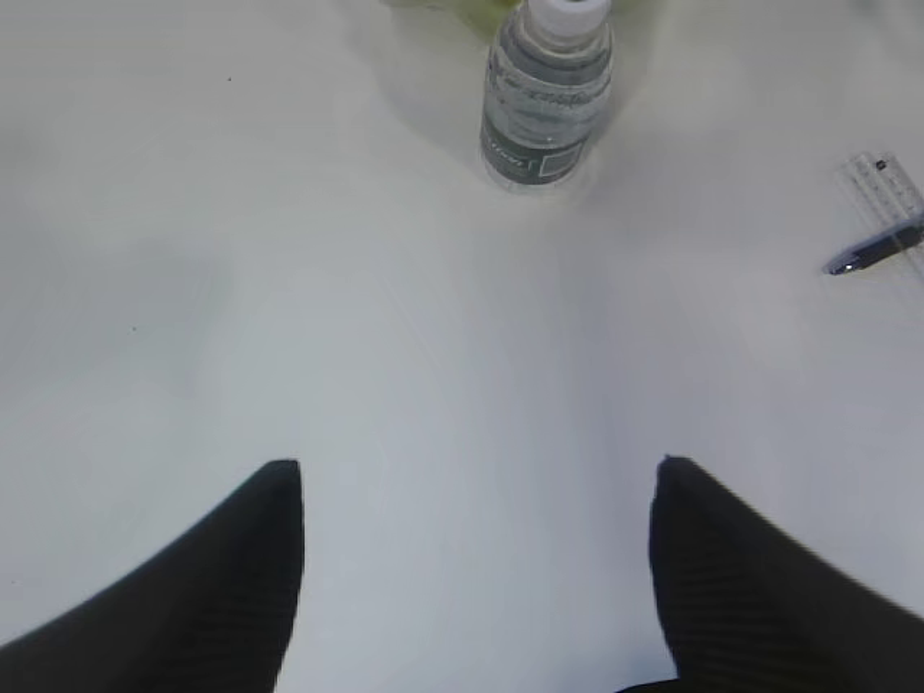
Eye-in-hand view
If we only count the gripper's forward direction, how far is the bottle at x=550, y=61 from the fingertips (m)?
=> Something like 0.215m.
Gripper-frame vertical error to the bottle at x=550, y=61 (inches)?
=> It's 2.7in up.
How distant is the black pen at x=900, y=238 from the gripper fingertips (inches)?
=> 16.0in, roughly.
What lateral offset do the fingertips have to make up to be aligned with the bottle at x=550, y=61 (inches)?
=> Best guess: 1.3in to the right.
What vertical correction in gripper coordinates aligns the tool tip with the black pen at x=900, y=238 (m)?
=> It's 0.033m down.
